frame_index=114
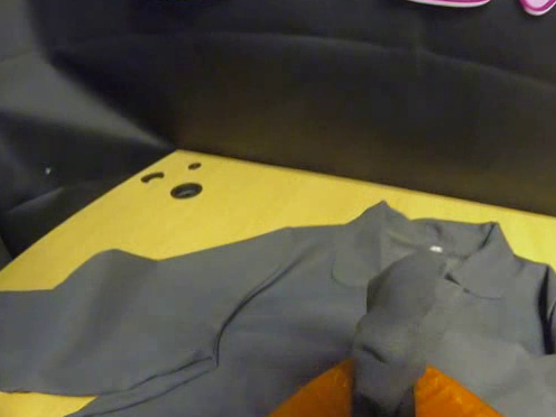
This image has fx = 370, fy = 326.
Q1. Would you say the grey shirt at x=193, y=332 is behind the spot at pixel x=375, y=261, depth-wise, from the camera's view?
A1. No.

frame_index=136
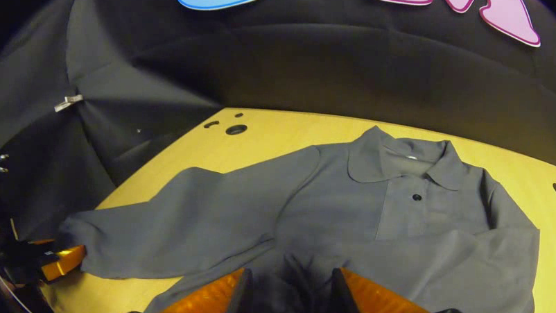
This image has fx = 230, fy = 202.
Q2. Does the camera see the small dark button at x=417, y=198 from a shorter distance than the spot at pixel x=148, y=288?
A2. No.

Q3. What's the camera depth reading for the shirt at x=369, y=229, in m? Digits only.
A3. 0.248

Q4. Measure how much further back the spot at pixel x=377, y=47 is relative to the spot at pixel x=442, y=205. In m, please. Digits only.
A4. 0.110

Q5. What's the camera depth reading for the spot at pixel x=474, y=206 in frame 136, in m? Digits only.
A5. 0.237

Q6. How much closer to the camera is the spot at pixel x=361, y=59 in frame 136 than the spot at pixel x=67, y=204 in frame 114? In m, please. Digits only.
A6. 0.271

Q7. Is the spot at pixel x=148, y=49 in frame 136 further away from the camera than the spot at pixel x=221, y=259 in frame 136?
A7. Yes.

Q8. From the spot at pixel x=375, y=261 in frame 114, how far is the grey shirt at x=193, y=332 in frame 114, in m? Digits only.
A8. 0.219

